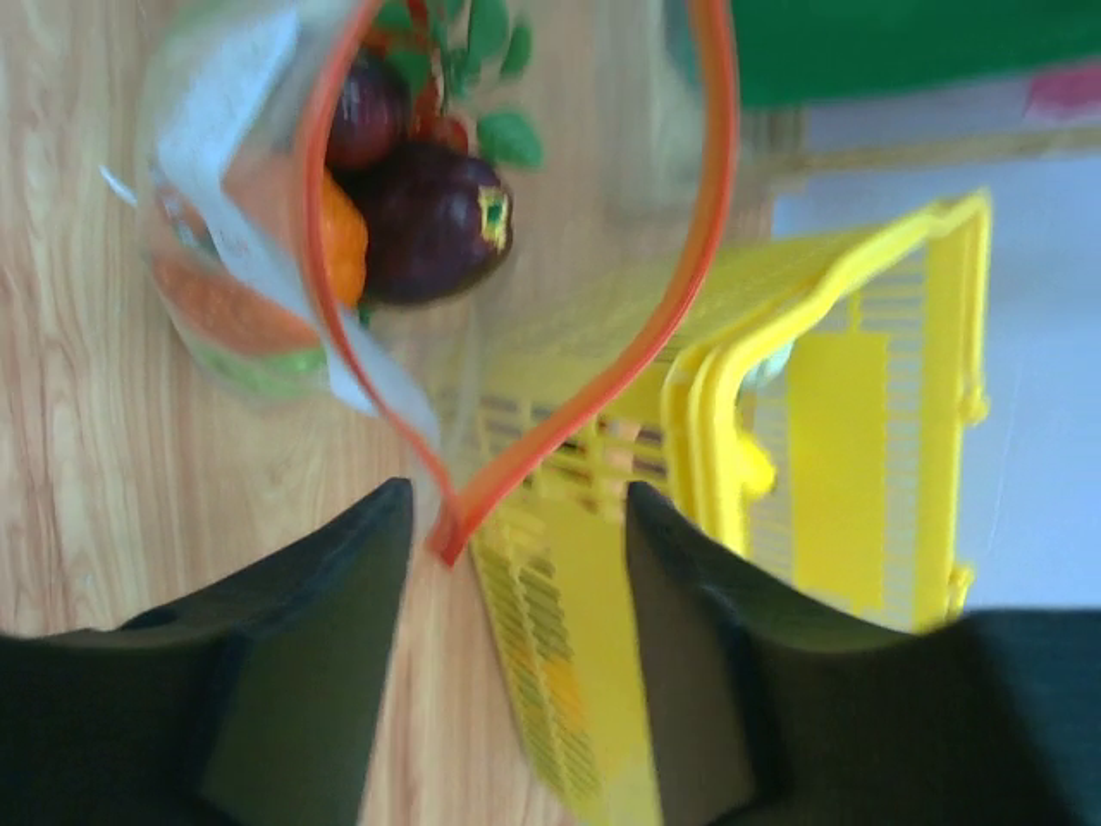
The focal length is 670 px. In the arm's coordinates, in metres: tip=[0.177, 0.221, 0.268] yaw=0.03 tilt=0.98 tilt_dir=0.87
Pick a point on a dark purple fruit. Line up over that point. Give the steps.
Dark purple fruit: at (372, 112)
Where the gripper would land: (162, 374)
Gap right in the picture ≈ 0.041 m
Gap up in the picture ≈ 0.106 m
Picture right, in the arm's axes = (cos(yaw), sin(yaw)) = (cos(0.03), sin(0.03)) = (1.000, 0.030)
Picture up, in the arm's axes = (-sin(yaw), cos(yaw)) = (-0.030, 1.000)
Move = gap right × picture right + gap up × picture up = 0.041 × (1.000, 0.030) + 0.106 × (-0.030, 1.000) = (0.038, 0.107) m
Target = tip + move = (0.177, 0.221) + (0.038, 0.107) = (0.215, 0.328) m
Length of the move = √(0.038² + 0.107²) = 0.114 m
Already lined up (within 0.02 m)? 0.114 ≥ 0.02, so no
